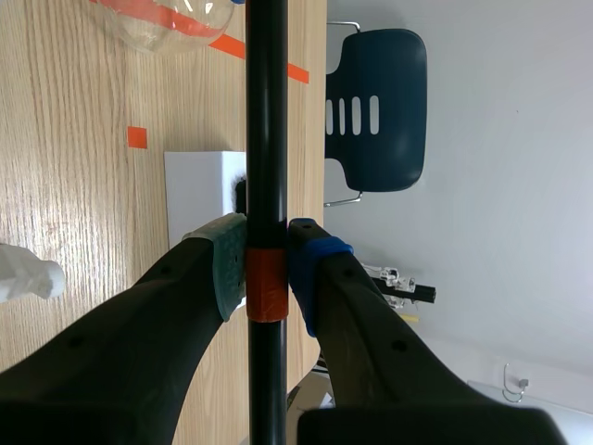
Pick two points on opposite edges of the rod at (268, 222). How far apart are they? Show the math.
True size ≈ 1.3 cm
Endpoints: (246, 222), (286, 222)
Apparent size = 286 − 246 = 40 px
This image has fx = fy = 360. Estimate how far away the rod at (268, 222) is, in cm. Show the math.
Depth = focal length × true size / apparent size = 360 × 1.3 / 40 = 11.7 cm
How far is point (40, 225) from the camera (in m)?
0.269
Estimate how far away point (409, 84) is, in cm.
100.7
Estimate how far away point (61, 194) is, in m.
0.280
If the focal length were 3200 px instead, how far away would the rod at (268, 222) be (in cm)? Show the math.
Depth = focal length × true size / apparent size = 3200 × 1.3 / 40 = 104.0 cm
